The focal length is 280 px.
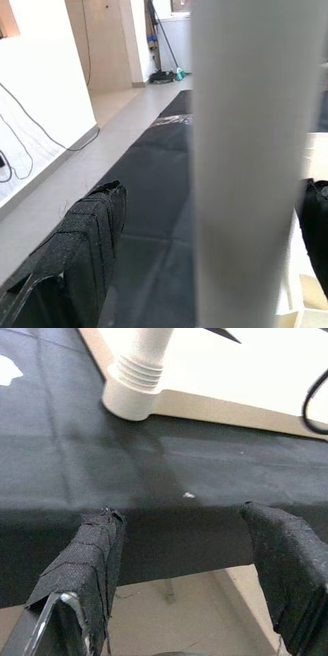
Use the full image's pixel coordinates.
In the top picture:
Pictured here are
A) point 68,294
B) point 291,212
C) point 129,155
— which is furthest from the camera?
point 129,155

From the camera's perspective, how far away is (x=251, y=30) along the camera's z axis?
6.6 centimetres

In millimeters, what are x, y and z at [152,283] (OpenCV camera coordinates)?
(-9, 105, 243)

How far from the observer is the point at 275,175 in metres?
0.080

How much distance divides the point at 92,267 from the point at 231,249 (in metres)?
0.044

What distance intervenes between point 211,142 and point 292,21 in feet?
0.121

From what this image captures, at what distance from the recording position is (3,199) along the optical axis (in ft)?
4.558

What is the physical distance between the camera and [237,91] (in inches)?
2.86

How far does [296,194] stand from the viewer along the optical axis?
84mm

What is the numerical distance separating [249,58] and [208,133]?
2.3cm

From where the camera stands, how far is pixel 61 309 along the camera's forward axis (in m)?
0.062

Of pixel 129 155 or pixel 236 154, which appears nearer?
pixel 236 154

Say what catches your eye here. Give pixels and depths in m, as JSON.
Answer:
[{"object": "white table leg", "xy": [260, 157], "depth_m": 0.077}]

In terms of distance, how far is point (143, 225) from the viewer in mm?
306

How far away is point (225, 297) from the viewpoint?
0.099m

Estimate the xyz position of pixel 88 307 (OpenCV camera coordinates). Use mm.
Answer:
(-19, 36, 71)

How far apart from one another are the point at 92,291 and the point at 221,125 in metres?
0.056
